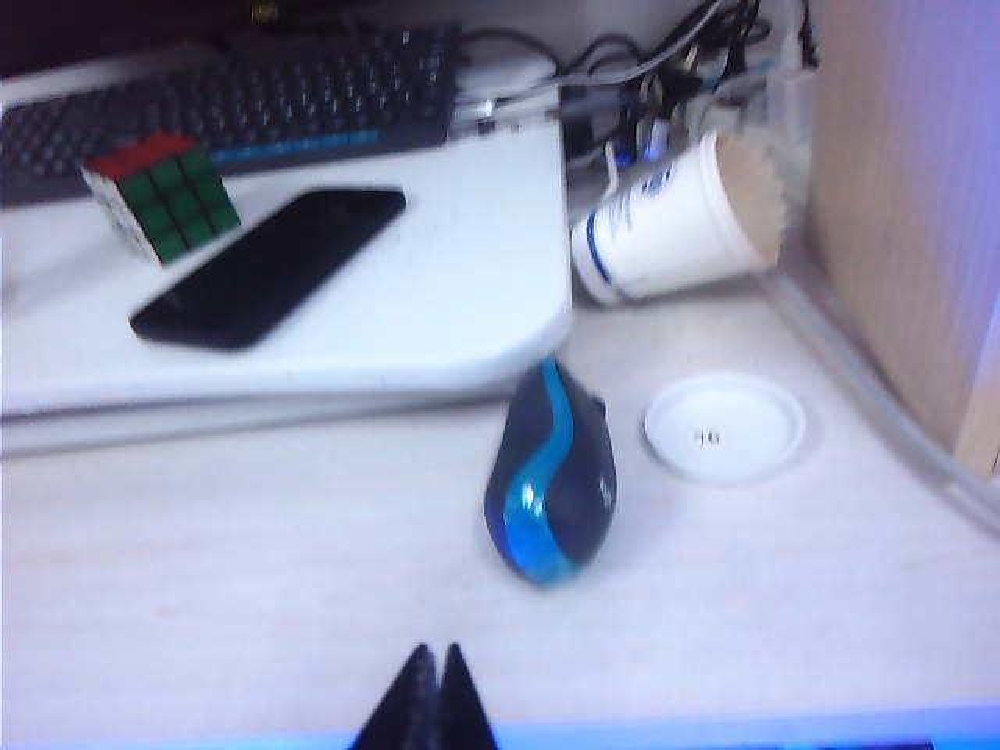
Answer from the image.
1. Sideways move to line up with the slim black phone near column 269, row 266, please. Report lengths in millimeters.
Left: 126 mm
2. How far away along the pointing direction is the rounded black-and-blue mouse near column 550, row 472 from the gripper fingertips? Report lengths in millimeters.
Roughly 133 mm
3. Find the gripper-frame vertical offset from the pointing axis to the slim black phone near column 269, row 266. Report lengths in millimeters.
Down: 70 mm
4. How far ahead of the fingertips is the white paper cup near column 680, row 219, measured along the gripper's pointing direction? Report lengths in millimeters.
Roughly 272 mm
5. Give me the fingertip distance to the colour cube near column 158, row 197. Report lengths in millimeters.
Roughly 406 mm
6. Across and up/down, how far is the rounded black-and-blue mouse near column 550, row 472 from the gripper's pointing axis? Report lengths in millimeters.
Right: 21 mm; down: 79 mm
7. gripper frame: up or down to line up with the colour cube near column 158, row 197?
Down
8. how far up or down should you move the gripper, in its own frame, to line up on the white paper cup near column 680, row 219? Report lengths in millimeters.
Down: 35 mm
